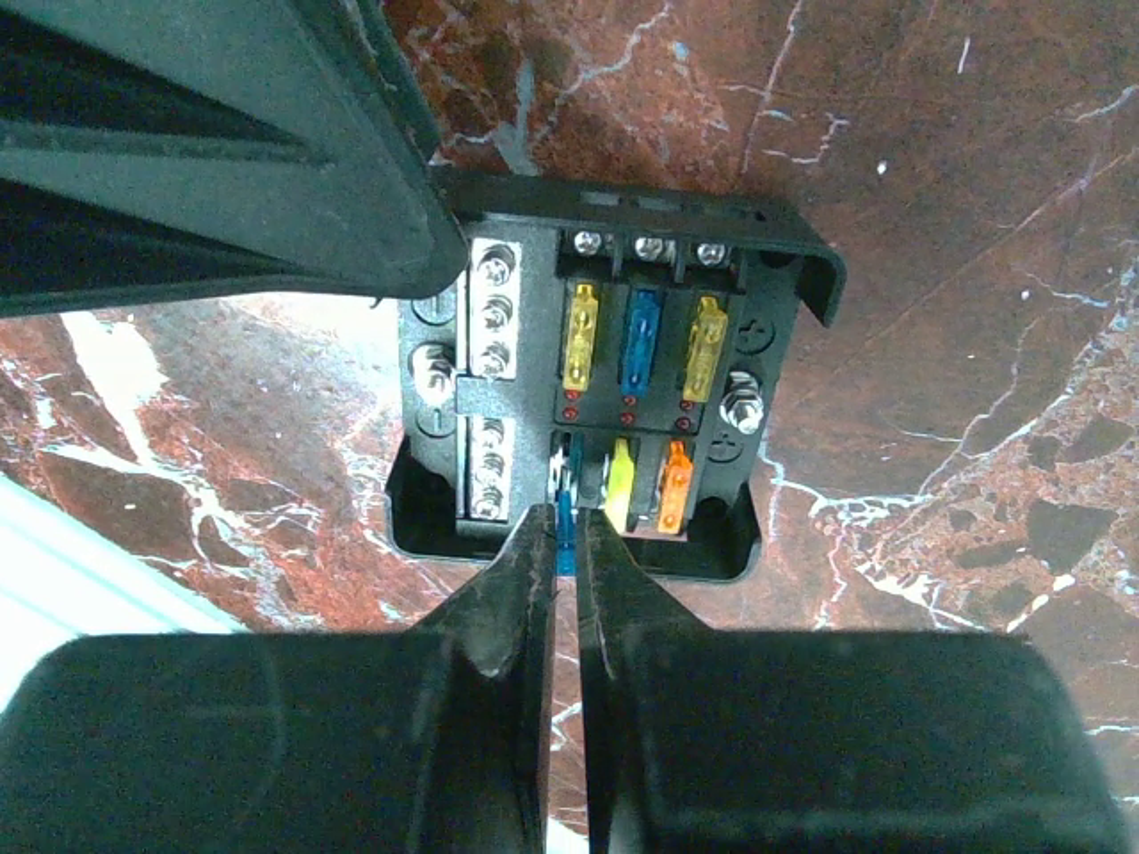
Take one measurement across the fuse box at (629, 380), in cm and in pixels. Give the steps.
Actual size ≈ 8.0 cm
Edges: (401, 359), (773, 394)
Apparent size = √((773 - 401)² + (394 - 359)²) = 374 px
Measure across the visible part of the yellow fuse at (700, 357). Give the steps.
Actual size ≈ 2.1 cm
Edges: (690, 398), (716, 299)
Apparent size = √((716 - 690)² + (398 - 299)²) = 102 px
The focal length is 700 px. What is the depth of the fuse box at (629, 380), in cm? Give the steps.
Depth = focal length · actual size / apparent size = 700 · 8.0 / 374 = 15.0 cm
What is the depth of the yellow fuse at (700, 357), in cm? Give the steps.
Depth = focal length · actual size / apparent size = 700 · 2.1 / 102 = 14.4 cm
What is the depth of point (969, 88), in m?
0.138
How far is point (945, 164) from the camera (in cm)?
14.6
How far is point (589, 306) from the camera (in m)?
0.132
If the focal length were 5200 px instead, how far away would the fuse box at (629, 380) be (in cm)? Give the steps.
Depth = focal length · actual size / apparent size = 5200 · 8.0 / 374 = 111.2 cm
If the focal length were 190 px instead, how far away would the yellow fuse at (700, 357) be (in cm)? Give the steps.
Depth = focal length · actual size / apparent size = 190 · 2.1 / 102 = 3.9 cm
